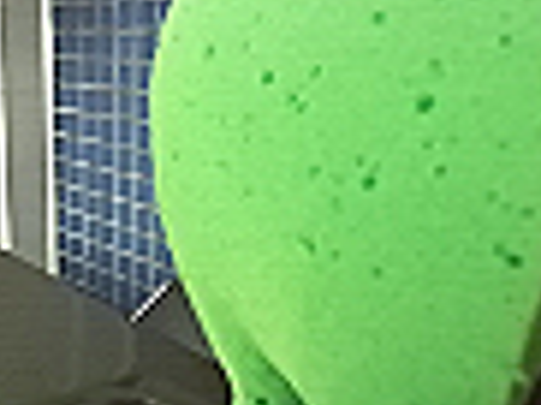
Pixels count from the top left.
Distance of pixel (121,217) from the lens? 1.042 meters.
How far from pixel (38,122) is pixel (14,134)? 0.060 meters.
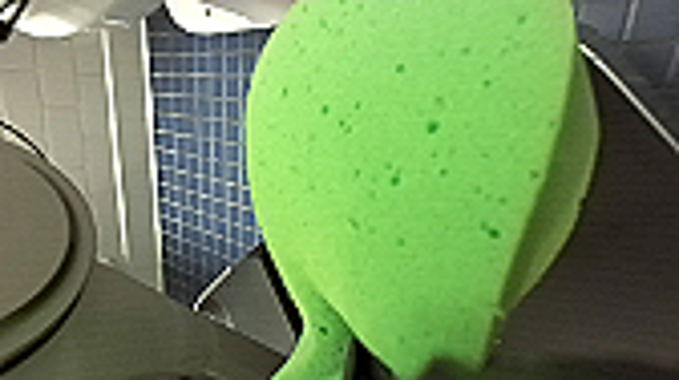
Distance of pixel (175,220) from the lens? 1.102 meters.
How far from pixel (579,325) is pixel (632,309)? 0.036 meters.
